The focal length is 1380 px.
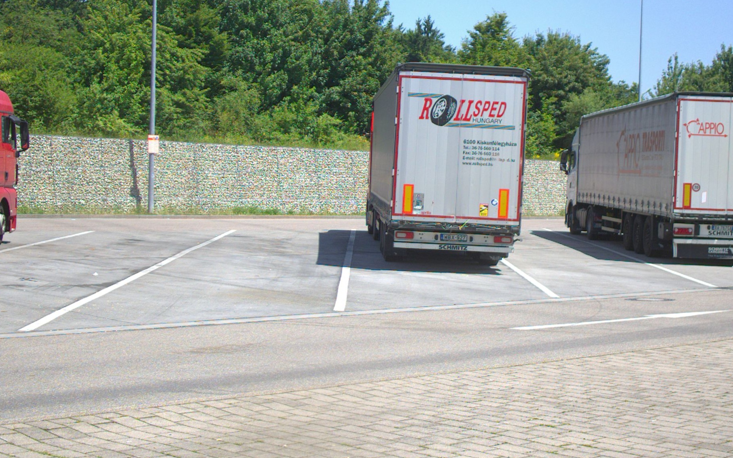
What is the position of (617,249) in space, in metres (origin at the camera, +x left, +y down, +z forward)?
(-6.82, 0.55, 37.37)

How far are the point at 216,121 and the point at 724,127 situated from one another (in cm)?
2601

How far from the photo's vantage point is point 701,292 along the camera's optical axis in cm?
2448

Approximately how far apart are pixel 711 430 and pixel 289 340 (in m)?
6.84

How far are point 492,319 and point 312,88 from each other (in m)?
40.2

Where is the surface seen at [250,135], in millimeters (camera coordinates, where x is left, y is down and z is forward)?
(4541, -3653, 53922)

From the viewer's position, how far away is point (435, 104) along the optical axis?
2655 cm

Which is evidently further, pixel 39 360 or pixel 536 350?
pixel 536 350

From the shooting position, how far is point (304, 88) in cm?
5748

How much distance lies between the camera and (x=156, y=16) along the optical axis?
54975mm

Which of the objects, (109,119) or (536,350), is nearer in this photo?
(536,350)

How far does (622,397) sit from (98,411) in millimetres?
3720

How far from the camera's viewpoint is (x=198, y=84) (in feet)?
174

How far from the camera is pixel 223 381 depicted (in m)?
11.2

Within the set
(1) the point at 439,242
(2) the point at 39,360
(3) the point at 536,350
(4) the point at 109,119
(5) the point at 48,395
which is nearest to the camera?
(5) the point at 48,395

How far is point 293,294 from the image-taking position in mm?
21206

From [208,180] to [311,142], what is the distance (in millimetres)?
7429

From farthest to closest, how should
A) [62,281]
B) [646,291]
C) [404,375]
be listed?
[646,291], [62,281], [404,375]

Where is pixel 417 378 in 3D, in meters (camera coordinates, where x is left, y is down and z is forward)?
(-0.39, 1.15, 10.69)

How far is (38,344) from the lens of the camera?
14.2 meters

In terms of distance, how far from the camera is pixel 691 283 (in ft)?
86.8

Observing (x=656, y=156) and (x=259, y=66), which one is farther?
(x=259, y=66)

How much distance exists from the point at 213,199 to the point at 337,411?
41.7 meters
